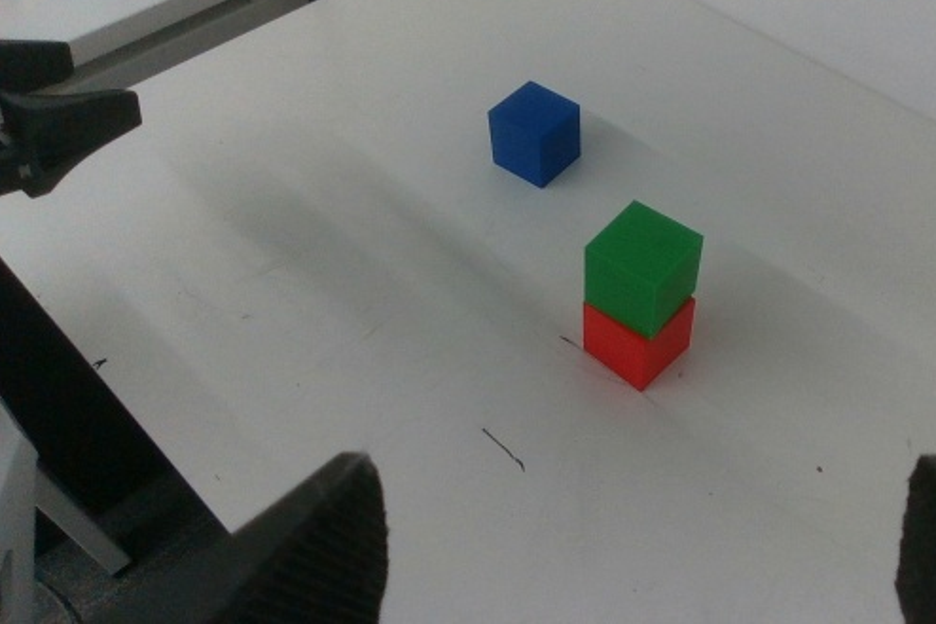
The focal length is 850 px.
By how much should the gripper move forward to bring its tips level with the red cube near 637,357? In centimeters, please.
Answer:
Roughly 37.7 centimeters.
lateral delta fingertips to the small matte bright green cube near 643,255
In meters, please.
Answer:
It comes to 0.017 meters right.
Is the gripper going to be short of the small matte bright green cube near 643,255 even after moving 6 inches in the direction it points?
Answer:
yes
